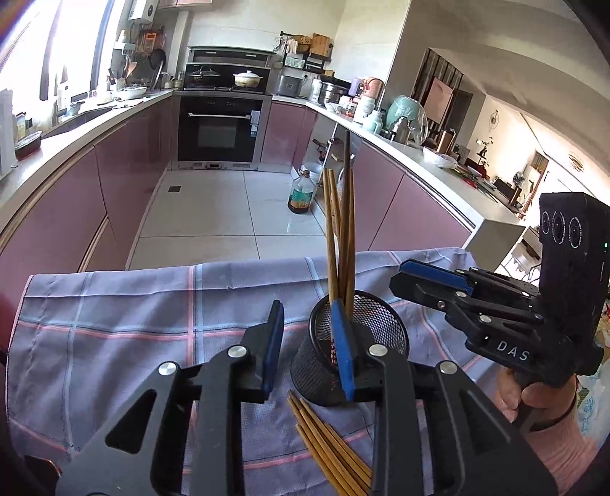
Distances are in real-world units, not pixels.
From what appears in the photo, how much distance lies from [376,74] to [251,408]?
2027 millimetres

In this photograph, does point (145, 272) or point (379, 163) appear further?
point (379, 163)

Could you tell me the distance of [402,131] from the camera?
1167 mm

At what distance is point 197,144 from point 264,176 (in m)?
0.745

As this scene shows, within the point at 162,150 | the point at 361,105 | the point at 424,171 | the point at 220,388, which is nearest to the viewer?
the point at 220,388

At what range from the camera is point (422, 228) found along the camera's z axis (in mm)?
847

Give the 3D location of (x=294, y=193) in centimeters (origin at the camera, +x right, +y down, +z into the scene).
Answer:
(-9.5, -40.5, 175.7)

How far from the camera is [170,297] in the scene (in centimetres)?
24.4

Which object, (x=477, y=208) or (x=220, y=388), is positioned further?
(x=477, y=208)

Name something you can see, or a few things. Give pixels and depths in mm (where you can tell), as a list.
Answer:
- oil bottle (301,193): 1746 mm
- black mesh cup (384,319)
- blue checked cloth (134,324): 202 mm

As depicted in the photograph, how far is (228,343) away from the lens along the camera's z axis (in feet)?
0.753

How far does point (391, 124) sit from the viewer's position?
1236 millimetres

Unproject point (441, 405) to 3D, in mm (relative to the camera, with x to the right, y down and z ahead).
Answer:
(44, 52, 54)

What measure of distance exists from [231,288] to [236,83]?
2.248 metres

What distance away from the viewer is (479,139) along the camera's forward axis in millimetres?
3395

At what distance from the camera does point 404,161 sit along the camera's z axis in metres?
0.895

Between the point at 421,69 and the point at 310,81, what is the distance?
1769 mm

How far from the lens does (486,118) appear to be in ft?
10.055
